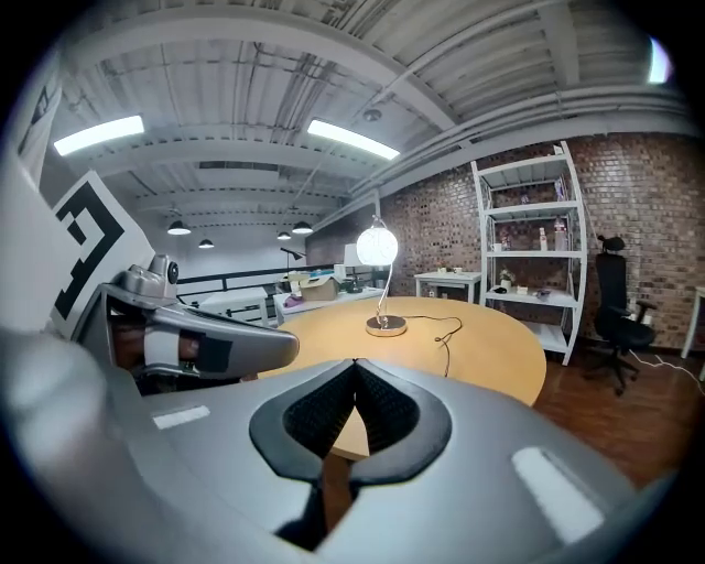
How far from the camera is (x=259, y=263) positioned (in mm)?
4973

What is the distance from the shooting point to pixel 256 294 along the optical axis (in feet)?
4.920

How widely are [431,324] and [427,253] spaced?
2.366 meters

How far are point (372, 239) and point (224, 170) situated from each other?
2995 millimetres

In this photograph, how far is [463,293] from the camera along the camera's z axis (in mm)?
2127

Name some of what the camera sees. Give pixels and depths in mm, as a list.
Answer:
- lamp (377, 247): 470 mm

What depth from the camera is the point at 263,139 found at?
1918 millimetres

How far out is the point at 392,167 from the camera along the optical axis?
8.432 ft

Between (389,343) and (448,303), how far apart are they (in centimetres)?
55.0

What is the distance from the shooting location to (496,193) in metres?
1.624

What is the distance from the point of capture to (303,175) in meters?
3.109

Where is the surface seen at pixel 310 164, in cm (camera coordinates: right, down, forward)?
(-75.0, -195.5, 248.6)

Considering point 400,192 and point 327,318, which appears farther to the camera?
point 400,192

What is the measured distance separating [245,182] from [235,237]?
2.846 metres

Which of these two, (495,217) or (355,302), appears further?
(495,217)

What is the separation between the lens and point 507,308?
66.59 inches

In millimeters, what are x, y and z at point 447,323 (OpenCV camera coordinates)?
(367, 177, 584)
